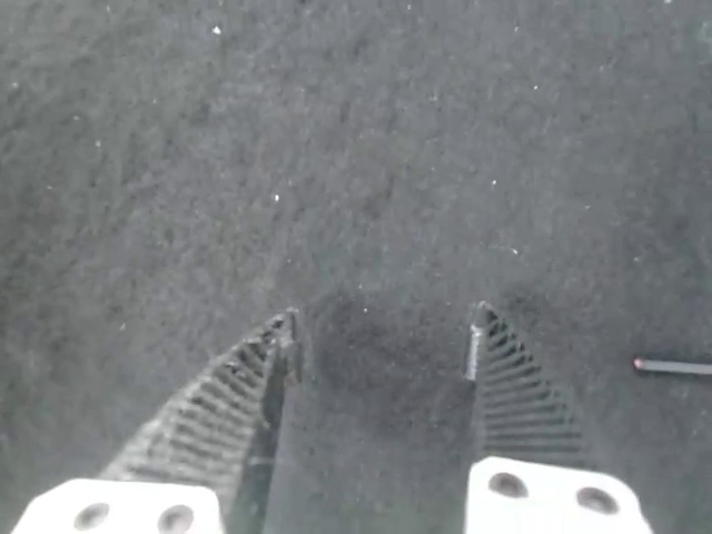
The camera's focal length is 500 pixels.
### Is the spot at column 175, row 453 further away from the camera than the spot at column 586, row 224? Reply YES or NO.
NO.

### Judging by depth only, is the spot at column 385, row 87 nearer to the viewer than the spot at column 275, row 362? Reply YES or NO.
NO.

### Please estimate how far the spot at column 175, row 453 lies from the spot at column 275, row 362. Roughly is fine.
About 29 millimeters.

### Estimate the camera's range to the spot at column 247, row 91. Roughly is fine.
About 133 millimeters.

### the depth at the spot at column 36, row 121? Roughly is fine.
About 131 millimeters.

### What's the distance from my viewpoint to the spot at column 29, row 278? Roughly is fine.
About 133 millimeters.

